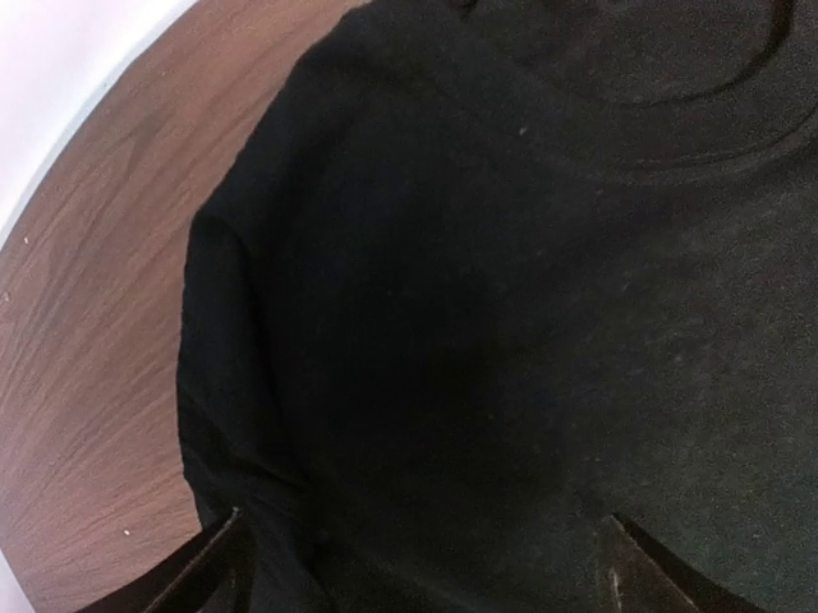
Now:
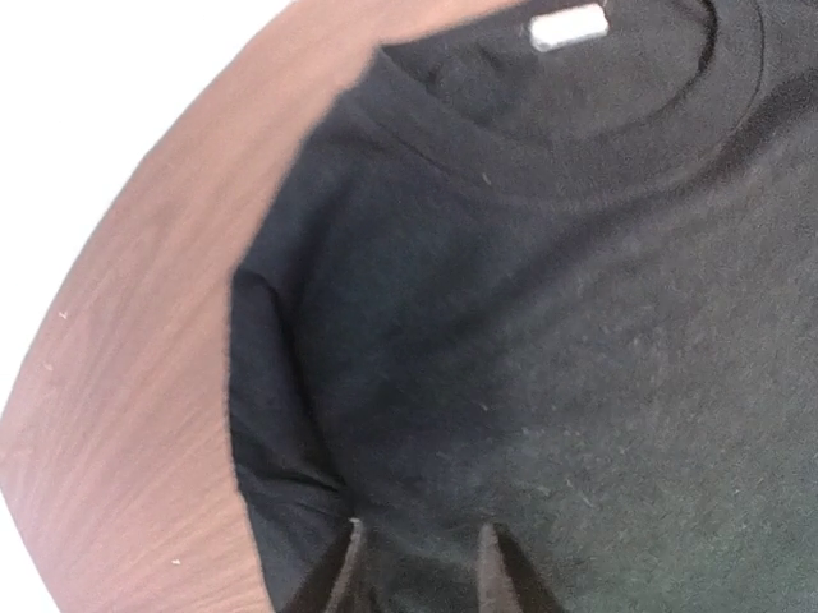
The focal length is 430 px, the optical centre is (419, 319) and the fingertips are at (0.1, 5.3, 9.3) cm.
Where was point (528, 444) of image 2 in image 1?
[537, 464]
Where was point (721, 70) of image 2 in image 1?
[798, 51]
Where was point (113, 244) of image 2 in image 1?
[87, 158]
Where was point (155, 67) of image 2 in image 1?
out of view
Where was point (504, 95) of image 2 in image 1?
[552, 35]
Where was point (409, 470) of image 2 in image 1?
[390, 476]
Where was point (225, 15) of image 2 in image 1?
out of view
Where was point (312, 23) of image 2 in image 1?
out of view
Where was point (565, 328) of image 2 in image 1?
[599, 330]
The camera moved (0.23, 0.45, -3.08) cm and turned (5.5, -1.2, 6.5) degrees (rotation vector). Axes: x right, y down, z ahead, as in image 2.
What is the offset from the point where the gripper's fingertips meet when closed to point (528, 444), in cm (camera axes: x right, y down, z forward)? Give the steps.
In image 1: (537, 464)
Lens distortion: small
Without the rotation = (537, 464) rotated by (-5.5, 1.2, -6.5) degrees = (570, 497)
Parallax in y = 497 − 444 = 53 px
Pixels from centre = 497 − 319 = 178 px
Depth = (focal length × move down − pixels from centre × move ahead) ÷ parallax = (430 × 0.45 − 178 × (-3.08)) ÷ 53 = (193.5 − (-548.24)) ÷ 53 = 741.74 ÷ 53 = 14.0 cm
Right of the camera ≈ 3.7 cm
Down from the camera ≈ 4.3 cm
From the fingertips = (right, down, depth) − fingertips = (3.7, 4.3, 14.0) − (0.1, 5.3, 9.3) = (3.6, -1.0, 4.7) cm
If I closed now, would that point be between the fingertips? no
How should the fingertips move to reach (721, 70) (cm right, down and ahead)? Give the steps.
In image 1: (798, 51)
Lens distortion: too large to triangulate
Depth by eye ≈ 12.5 cm
Right of the camera ≈ 12.3 cm
Down from the camera ≈ -10.1 cm
From the fingertips = (right, down, depth) − fingertips = (12.3, -10.1, 12.5) − (0.1, 5.3, 9.3) = (12.2, -15.4, 3.2) cm
If I closed now, would that point be between the fingertips? no
